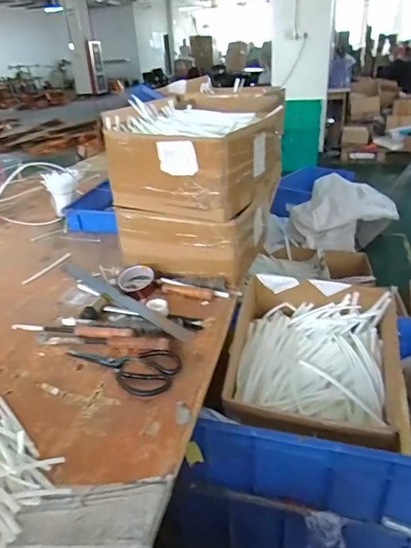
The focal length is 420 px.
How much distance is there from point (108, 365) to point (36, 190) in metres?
1.30

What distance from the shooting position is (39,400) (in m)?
0.71

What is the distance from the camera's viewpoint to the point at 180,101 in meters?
1.68

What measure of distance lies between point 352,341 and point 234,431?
0.37 metres

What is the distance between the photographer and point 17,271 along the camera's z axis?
1.17m

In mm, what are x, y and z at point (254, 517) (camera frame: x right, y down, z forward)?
(104, 522, 892)

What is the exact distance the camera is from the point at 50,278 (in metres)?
1.11

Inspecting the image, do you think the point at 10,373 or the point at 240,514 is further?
the point at 240,514

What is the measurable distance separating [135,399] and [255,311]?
0.45 m

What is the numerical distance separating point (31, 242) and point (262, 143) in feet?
2.68

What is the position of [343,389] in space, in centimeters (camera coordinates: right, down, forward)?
(29.0, 24.2, 87.5)

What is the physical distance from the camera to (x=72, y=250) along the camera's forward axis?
1.30 meters

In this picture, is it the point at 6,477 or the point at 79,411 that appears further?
the point at 79,411

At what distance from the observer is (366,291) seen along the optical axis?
1919 mm

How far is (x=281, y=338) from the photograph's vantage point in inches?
38.93

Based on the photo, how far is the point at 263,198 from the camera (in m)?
1.13

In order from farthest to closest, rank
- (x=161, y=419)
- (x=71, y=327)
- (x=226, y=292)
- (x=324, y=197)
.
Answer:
1. (x=324, y=197)
2. (x=226, y=292)
3. (x=71, y=327)
4. (x=161, y=419)

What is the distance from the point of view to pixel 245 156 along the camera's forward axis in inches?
37.87

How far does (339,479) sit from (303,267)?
1159mm

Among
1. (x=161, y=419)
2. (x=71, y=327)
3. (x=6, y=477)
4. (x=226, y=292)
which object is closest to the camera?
(x=6, y=477)

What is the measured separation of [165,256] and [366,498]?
26.73 inches

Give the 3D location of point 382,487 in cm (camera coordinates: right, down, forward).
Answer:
(30.7, 37.1, 72.4)

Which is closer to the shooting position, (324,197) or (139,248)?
(139,248)
